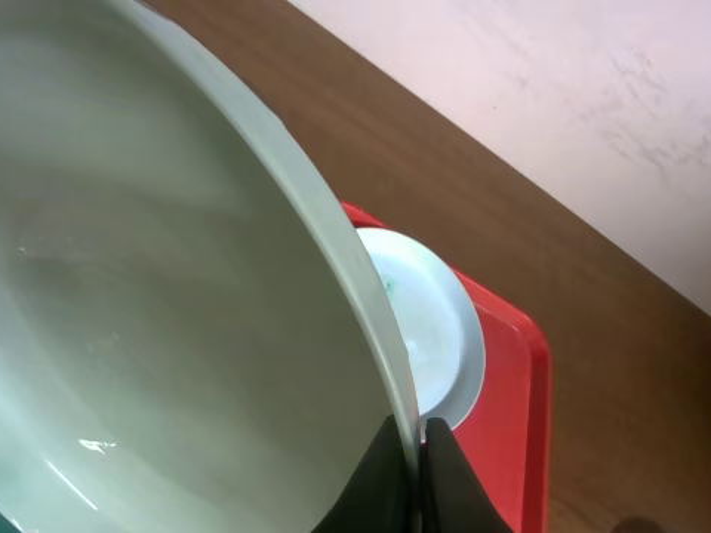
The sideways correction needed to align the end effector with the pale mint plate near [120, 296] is 0.073 m to the left.
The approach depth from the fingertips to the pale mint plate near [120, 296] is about 0.032 m.
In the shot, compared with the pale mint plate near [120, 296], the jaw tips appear lower.
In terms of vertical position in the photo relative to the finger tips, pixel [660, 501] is further down.
